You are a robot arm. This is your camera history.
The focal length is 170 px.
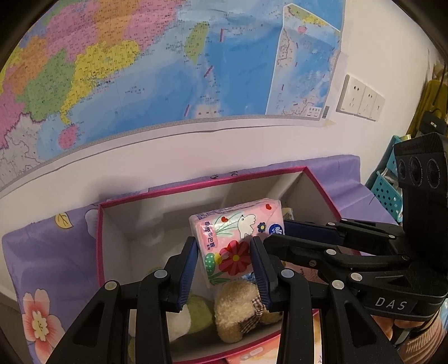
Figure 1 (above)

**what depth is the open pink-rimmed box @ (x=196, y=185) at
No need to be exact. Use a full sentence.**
The distance from the camera to the open pink-rimmed box @ (x=196, y=185) comes out to 19 centimeters.

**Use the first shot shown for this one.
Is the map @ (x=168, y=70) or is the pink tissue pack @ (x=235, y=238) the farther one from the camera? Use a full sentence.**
Of the map @ (x=168, y=70) and the pink tissue pack @ (x=235, y=238), the one with the larger depth is the map.

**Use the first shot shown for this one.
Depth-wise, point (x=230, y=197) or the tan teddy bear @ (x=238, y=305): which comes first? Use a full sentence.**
When point (x=230, y=197) and the tan teddy bear @ (x=238, y=305) are compared by distance to the camera, the closer is the tan teddy bear @ (x=238, y=305).

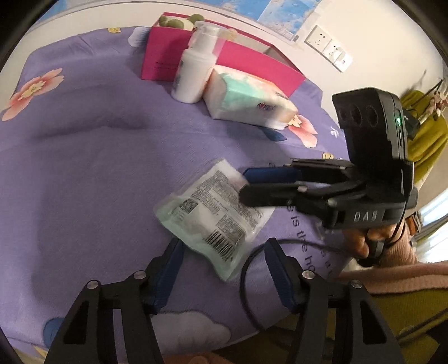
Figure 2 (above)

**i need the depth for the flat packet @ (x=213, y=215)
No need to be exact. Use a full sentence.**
The distance between the lens and the flat packet @ (x=213, y=215) is 14 centimeters.

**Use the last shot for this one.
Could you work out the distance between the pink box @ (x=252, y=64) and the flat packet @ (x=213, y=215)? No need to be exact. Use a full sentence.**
As the crow flies, the pink box @ (x=252, y=64) to the flat packet @ (x=213, y=215) is 24 centimeters.

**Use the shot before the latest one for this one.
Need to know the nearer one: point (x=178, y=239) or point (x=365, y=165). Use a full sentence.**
From the camera's viewpoint, the closer of point (x=178, y=239) and point (x=365, y=165) is point (x=178, y=239).

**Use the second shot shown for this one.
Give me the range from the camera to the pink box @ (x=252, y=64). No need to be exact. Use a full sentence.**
The pink box @ (x=252, y=64) appears at a camera distance of 21 centimeters.

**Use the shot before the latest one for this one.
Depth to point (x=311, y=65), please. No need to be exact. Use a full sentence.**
From the lens, point (x=311, y=65) is about 18 centimeters away.

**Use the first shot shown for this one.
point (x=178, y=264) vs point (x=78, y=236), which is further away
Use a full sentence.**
Between point (x=178, y=264) and point (x=78, y=236), the object deeper in the scene is point (x=78, y=236).

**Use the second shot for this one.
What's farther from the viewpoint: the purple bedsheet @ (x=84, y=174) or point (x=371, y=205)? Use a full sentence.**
Of the purple bedsheet @ (x=84, y=174) and point (x=371, y=205), the more distant from the viewpoint is the purple bedsheet @ (x=84, y=174).

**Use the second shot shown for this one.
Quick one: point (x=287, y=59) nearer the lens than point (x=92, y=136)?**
No.

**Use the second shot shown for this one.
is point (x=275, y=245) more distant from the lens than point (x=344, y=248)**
No.

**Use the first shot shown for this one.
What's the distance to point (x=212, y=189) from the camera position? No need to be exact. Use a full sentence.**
The z-distance from the camera to point (x=212, y=189) is 20 centimeters.

